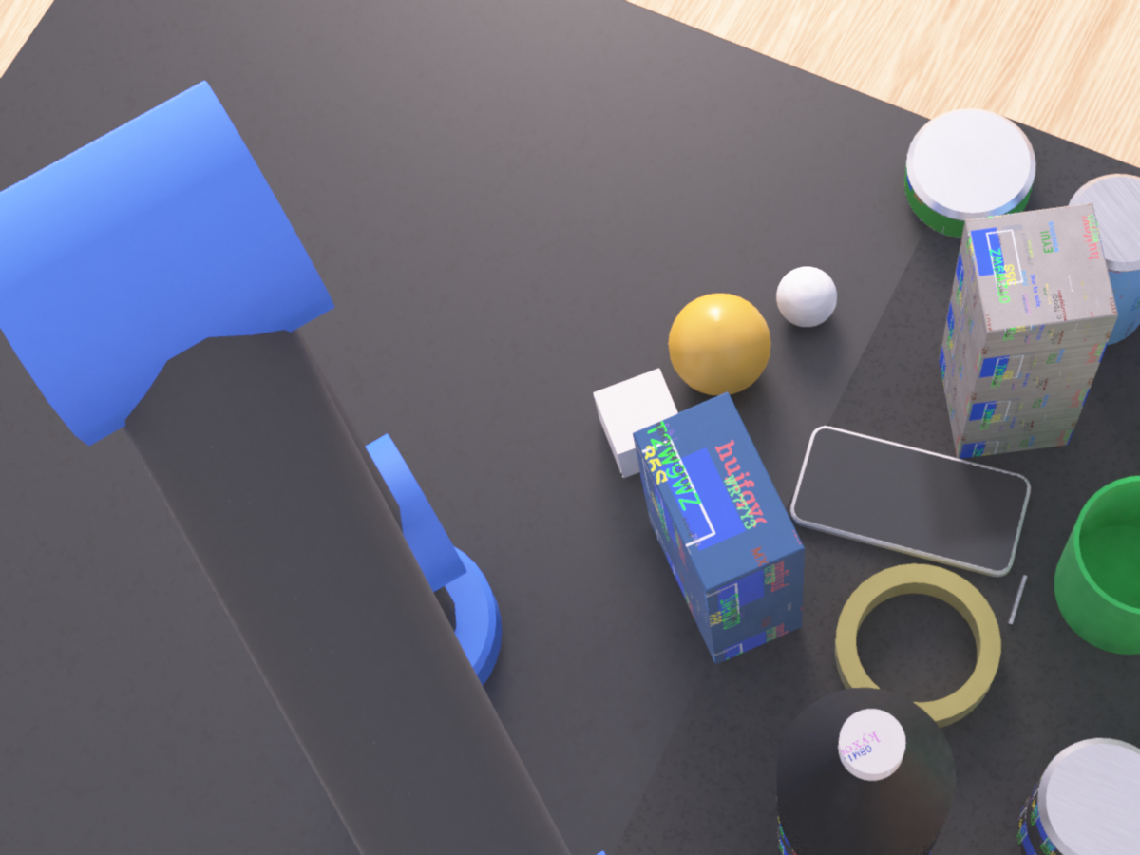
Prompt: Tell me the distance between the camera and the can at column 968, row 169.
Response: 1.29 m

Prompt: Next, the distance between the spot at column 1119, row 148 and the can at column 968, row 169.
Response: 0.82 m

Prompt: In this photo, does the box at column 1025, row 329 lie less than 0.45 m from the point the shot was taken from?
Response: No

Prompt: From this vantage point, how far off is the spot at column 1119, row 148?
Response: 2.04 m

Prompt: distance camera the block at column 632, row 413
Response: 1.25 m

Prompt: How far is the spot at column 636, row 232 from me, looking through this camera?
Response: 1.34 m

